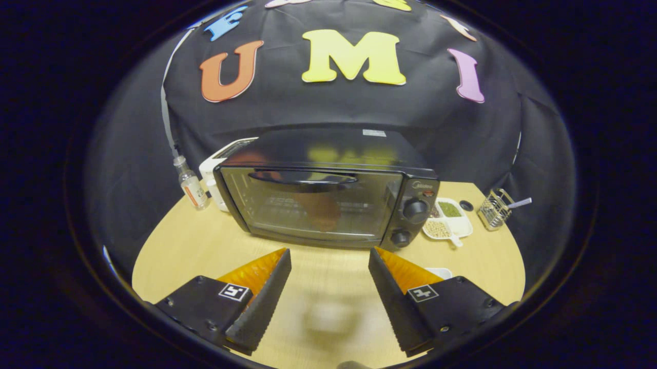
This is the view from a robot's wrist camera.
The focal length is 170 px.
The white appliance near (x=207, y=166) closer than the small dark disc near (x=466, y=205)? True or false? true
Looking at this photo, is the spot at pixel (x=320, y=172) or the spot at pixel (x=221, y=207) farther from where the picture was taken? the spot at pixel (x=221, y=207)
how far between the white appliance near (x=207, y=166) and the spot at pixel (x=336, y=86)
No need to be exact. 482 millimeters
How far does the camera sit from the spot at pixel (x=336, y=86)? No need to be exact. 458 millimeters
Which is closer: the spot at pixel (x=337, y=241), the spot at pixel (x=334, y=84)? the spot at pixel (x=337, y=241)
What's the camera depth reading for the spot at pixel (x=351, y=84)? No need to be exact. 451 millimeters
